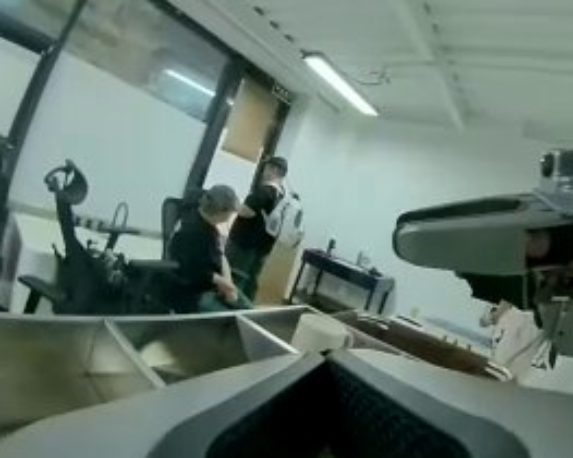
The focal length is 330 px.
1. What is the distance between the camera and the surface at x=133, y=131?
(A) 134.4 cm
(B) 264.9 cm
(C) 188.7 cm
B
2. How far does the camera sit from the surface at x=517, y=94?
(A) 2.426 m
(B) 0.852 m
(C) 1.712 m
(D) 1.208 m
A
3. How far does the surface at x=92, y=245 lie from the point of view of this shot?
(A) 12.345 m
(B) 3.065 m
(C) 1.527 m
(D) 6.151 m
C
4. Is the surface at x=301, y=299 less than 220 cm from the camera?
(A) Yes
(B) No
B
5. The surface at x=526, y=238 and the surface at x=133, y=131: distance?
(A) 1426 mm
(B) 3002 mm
B
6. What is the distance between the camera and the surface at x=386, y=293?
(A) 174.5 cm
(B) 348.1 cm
B
